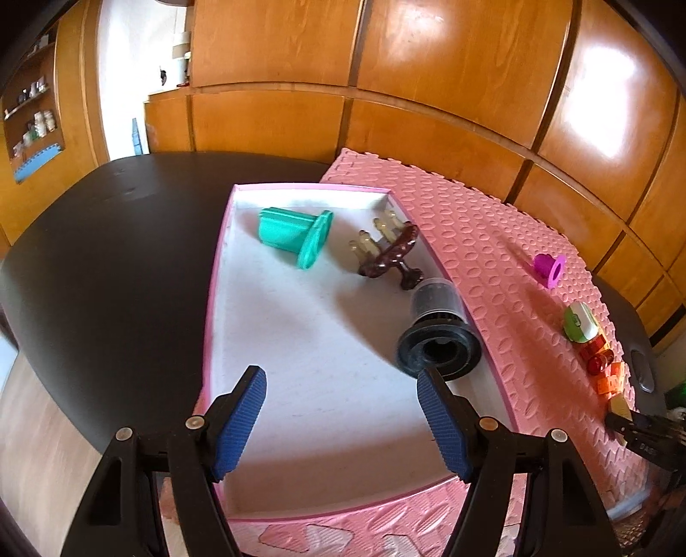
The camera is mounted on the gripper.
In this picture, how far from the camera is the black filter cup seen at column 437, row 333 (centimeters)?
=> about 15.4 centimeters
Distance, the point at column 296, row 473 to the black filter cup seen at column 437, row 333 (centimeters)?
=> about 12.0 centimeters
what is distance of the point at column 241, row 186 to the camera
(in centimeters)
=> about 25.5 centimeters
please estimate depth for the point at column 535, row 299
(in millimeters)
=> about 280 millimeters
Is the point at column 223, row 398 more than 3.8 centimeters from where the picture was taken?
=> yes
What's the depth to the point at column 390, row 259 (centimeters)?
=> about 19.6 centimeters
